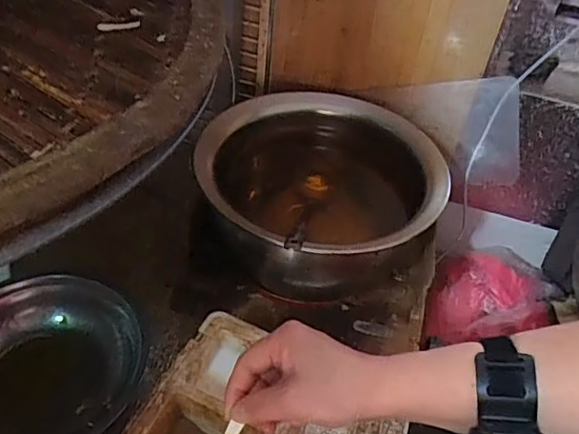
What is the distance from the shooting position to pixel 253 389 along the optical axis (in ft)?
1.317

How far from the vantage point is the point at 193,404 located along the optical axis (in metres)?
0.454

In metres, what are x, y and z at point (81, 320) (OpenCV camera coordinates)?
(-0.210, 0.104, 0.546)

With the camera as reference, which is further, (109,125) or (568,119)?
(568,119)

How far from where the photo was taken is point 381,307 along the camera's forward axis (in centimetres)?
61.9

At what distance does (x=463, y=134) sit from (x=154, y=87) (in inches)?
19.03

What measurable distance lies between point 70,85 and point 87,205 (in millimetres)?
79

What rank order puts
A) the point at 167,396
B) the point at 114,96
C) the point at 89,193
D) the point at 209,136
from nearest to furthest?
the point at 89,193
the point at 114,96
the point at 167,396
the point at 209,136

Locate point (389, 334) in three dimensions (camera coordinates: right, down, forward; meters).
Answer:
(0.108, 0.127, 0.586)

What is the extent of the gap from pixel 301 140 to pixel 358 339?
241 mm

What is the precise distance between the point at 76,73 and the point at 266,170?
1.165 feet

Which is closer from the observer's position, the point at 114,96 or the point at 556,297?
the point at 114,96

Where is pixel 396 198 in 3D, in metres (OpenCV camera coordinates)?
(0.129, -0.022, 0.650)

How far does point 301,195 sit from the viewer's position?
64.7cm

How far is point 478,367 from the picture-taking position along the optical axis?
0.357 metres

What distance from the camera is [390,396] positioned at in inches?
14.10

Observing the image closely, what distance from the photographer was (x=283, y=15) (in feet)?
2.163

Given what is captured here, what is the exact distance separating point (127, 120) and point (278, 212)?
0.379m

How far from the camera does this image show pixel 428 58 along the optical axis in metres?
0.868

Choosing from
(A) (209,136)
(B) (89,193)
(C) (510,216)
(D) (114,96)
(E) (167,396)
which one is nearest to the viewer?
(B) (89,193)

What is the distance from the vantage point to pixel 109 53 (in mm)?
304

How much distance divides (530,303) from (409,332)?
0.203 metres

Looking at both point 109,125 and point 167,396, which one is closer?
point 109,125
